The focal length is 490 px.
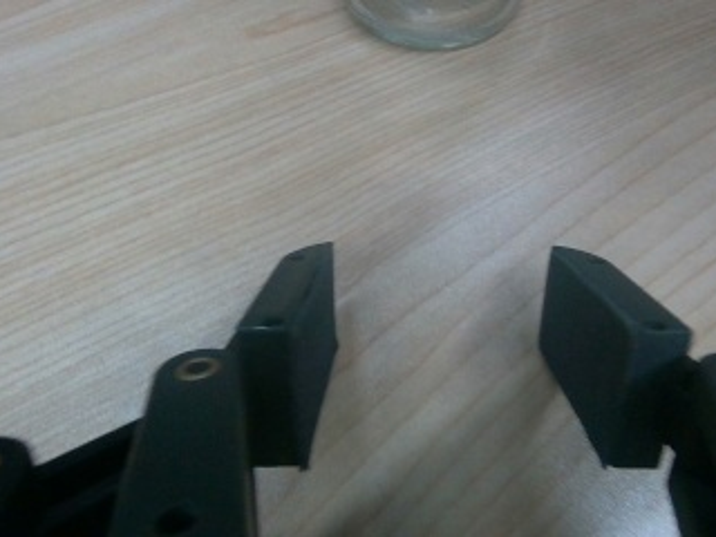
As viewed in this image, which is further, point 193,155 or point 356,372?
point 193,155

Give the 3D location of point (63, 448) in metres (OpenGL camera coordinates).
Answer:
(-0.061, -0.037, -0.105)

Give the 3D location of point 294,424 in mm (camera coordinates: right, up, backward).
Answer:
(-10, -24, -75)

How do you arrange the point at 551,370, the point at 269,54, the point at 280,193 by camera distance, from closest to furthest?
the point at 551,370 < the point at 280,193 < the point at 269,54

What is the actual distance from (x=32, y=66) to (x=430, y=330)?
0.15 m

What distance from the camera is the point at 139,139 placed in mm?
141

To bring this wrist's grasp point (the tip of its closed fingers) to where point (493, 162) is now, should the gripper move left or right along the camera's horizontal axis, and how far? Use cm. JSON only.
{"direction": "right", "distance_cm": 1.9}

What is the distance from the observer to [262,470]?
101 millimetres

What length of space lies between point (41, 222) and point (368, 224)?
84 mm

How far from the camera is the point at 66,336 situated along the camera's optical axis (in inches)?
4.56

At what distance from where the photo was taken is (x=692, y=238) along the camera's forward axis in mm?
118

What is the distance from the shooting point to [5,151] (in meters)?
0.14

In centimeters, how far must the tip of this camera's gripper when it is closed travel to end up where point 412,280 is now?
0.8

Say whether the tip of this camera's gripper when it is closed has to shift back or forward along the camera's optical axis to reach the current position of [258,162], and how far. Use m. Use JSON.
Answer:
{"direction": "forward", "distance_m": 0.023}

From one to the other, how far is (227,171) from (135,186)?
2.4 cm

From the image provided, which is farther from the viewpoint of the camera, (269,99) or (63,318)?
(269,99)

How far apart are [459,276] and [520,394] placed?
0.101 ft

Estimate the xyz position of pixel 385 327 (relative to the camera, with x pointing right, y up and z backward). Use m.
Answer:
(0.007, -0.014, -0.112)

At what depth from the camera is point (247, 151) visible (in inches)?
5.41

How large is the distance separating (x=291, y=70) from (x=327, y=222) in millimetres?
56

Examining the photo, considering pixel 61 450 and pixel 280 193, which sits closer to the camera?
pixel 61 450

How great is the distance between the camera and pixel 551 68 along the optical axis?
0.15 meters

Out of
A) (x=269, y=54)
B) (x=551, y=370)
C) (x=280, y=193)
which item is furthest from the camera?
(x=269, y=54)

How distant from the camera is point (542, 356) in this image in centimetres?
10.7

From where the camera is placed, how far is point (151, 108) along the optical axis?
14.6 cm

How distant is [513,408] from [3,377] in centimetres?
11.2

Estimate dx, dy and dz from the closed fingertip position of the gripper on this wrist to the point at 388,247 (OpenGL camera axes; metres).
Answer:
(-0.011, 0.013, -0.009)
